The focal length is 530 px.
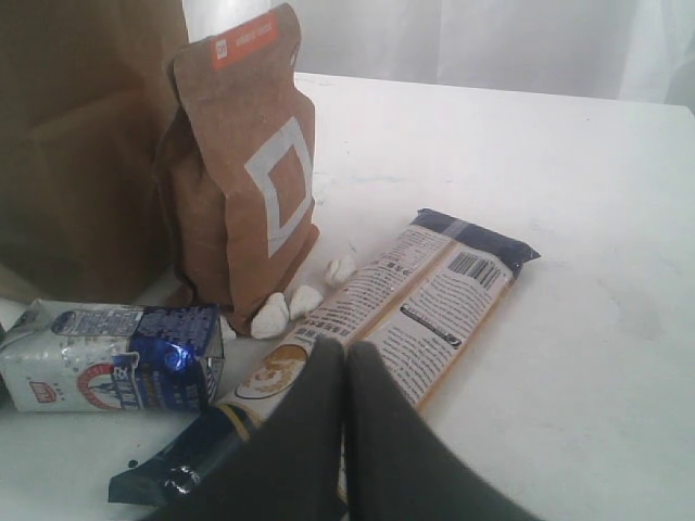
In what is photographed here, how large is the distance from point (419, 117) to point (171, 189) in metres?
0.410

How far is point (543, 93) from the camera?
72.9 centimetres

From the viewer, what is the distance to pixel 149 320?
11.20 inches

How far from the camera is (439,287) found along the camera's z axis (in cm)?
35.9

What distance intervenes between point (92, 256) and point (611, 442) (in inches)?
12.69

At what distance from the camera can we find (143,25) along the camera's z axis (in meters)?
0.315

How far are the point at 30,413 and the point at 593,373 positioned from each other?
1.083 ft

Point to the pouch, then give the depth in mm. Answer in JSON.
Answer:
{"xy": [244, 163], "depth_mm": 297}

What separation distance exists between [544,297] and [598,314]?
0.037 m

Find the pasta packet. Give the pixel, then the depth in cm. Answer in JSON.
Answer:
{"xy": [434, 294], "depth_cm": 35.2}

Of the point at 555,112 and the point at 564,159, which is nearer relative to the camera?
the point at 564,159

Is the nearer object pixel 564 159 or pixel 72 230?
pixel 72 230

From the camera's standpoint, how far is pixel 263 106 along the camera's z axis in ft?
1.023

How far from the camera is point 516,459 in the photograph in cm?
28.6

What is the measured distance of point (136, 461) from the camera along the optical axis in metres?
0.278

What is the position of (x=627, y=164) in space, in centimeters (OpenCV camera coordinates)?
(29.1, -7.6, 56.0)

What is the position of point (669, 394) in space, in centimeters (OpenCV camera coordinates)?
(19.3, 9.4, 32.3)

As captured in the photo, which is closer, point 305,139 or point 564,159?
point 305,139

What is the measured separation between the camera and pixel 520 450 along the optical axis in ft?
0.952
